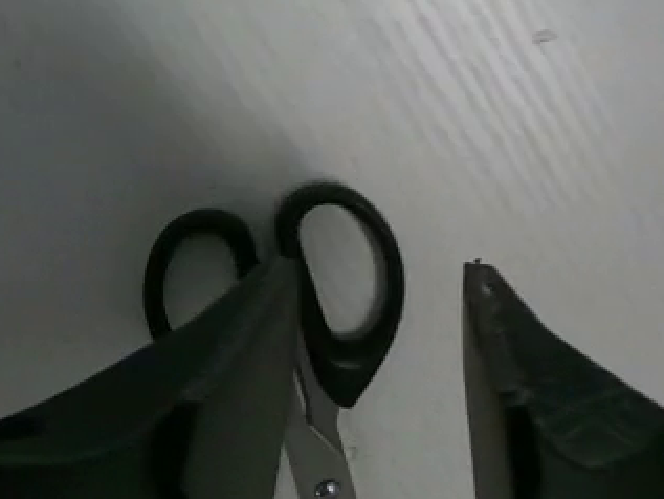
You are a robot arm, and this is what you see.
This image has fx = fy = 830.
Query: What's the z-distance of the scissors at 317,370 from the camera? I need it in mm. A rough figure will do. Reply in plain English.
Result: 216 millimeters from the camera.
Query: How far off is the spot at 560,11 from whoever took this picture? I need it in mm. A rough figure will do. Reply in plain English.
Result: 197 millimeters from the camera.
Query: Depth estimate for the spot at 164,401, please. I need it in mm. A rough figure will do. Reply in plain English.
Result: Approximately 86 millimeters.
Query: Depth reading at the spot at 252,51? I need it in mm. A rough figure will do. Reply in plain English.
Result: 192 millimeters or so.
